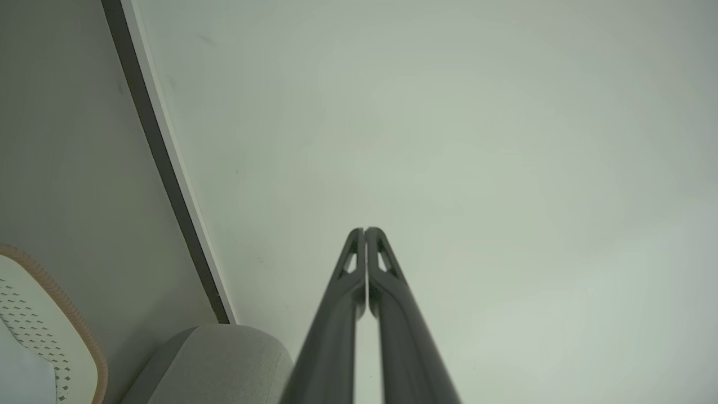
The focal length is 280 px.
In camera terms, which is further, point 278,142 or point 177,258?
point 177,258

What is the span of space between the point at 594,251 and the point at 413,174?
21.68 inches

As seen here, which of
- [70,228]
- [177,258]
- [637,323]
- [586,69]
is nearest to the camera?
[70,228]

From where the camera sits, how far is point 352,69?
0.557 metres

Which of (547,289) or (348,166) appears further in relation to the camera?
(547,289)

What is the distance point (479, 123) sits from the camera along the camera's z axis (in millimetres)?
592

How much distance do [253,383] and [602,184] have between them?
0.909 m

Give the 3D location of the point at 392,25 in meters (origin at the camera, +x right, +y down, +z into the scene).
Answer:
(0.063, -0.329, 0.520)

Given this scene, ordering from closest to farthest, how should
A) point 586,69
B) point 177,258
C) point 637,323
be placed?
point 586,69 < point 177,258 < point 637,323

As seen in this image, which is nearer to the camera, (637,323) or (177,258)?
(177,258)

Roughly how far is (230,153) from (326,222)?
0.281 metres

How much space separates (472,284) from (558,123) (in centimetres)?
47.3

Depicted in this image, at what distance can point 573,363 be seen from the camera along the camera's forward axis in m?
0.950

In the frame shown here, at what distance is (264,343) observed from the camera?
65.9 cm

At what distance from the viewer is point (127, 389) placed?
551 millimetres

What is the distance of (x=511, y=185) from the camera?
0.650 m

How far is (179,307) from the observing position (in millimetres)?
731

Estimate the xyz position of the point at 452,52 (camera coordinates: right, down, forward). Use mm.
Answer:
(180, -287, 535)

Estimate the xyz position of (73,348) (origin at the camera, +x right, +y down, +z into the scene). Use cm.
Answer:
(-39.2, 20.0, 34.6)

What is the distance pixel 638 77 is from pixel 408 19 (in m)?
0.474

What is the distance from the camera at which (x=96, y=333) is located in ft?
1.610

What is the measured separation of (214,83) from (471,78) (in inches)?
20.73

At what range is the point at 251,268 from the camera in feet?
2.635
